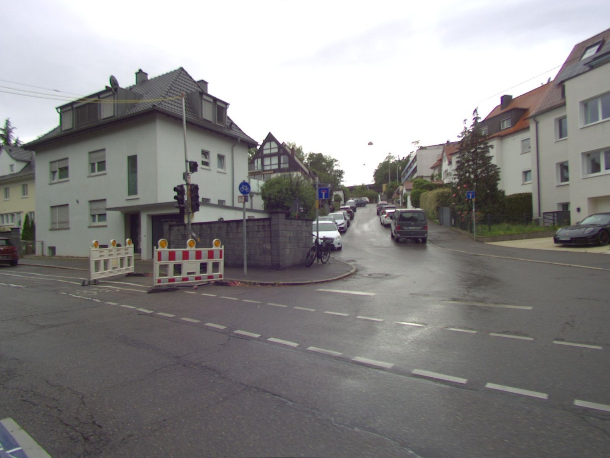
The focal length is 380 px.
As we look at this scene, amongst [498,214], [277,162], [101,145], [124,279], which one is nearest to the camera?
[124,279]

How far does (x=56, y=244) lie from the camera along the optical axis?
79.1ft

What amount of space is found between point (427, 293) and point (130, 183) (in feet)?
59.4

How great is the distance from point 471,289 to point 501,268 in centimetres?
400

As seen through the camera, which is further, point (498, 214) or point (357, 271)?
point (498, 214)

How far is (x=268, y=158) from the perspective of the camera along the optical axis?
217 ft

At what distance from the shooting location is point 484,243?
20990 mm

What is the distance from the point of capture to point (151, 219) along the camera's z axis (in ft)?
62.4

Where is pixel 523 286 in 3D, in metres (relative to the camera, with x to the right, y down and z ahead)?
(4.93, 1.27, 8.91)

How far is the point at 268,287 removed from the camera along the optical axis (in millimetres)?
9819

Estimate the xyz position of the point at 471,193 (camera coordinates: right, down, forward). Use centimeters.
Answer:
(967, -203, 2283)

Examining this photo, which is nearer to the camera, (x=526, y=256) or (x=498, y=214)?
(x=526, y=256)

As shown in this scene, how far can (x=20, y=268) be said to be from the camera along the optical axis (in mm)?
18249

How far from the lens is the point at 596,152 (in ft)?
81.4

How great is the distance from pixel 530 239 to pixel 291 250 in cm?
1522

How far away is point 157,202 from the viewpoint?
19.6m

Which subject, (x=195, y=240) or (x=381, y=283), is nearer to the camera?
(x=381, y=283)

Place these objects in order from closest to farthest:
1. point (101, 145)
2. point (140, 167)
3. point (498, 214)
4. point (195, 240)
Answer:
point (195, 240)
point (140, 167)
point (101, 145)
point (498, 214)

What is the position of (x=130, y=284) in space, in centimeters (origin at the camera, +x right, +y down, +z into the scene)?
(-513, 159, 1094)

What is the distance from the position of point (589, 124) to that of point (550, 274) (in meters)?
18.1

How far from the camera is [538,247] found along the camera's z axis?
56.5 feet

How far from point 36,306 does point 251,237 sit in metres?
6.87

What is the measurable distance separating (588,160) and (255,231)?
2214 cm
